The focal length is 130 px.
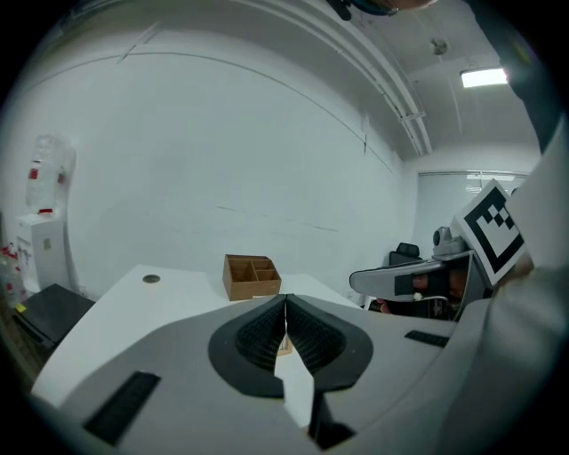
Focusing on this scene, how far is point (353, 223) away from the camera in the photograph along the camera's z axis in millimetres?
1284

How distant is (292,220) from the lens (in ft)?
3.118

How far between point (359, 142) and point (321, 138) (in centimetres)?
60.5

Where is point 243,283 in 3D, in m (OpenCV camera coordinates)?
(-0.137, 0.181, 0.412)

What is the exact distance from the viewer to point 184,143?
56.9 centimetres

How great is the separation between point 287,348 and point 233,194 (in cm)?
75.6

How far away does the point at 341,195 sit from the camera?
45.65 inches

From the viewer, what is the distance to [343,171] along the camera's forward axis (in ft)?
3.739

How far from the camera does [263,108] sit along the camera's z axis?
740 mm

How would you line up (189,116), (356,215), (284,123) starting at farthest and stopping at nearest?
(356,215) → (284,123) → (189,116)

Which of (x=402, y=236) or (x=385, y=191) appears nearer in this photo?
(x=385, y=191)

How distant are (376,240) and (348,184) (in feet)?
3.023

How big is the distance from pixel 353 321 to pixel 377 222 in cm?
186.5

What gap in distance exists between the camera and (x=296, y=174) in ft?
3.024

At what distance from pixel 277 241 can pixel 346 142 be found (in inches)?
45.79

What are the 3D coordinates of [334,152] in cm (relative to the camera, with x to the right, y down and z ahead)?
(44.6, -68.0, 106.9)

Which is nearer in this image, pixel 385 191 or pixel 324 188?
pixel 324 188

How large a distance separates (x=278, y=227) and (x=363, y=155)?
4.196ft

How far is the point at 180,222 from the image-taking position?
0.626m

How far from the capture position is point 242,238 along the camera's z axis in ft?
2.633

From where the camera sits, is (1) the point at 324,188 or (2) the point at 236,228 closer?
(2) the point at 236,228

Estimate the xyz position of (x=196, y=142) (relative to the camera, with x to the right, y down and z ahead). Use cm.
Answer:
(-49.4, -48.2, 60.1)

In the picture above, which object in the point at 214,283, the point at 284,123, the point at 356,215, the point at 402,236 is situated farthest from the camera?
the point at 402,236
